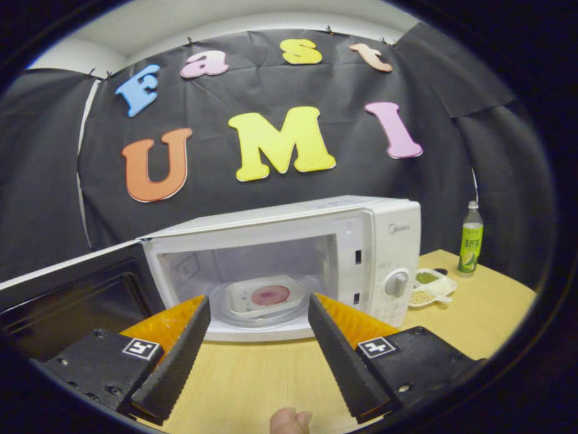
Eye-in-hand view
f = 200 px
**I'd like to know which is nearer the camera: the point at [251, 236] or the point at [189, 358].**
The point at [189, 358].

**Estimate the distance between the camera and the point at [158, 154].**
586 millimeters.

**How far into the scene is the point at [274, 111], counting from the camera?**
623 millimeters.

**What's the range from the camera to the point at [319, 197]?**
639 millimeters.

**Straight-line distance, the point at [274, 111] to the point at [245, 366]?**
811 millimeters.

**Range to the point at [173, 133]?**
593 millimeters.

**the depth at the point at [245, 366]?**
240 millimeters.

